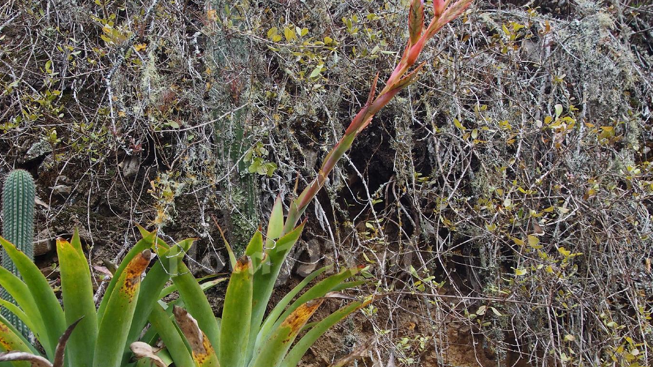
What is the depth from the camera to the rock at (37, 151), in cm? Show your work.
Opposite edges: (22, 159), (51, 144)
Physical span across the line of sight ~ 11.9 cm
Span in the image = sqrt((51 - 22)**2 + (159 - 144)**2) = 33 px
Focal length ~ 610 px
Depth = focal length * physical span / span in the image = 610 * 11.9 / 33 = 220.0 cm
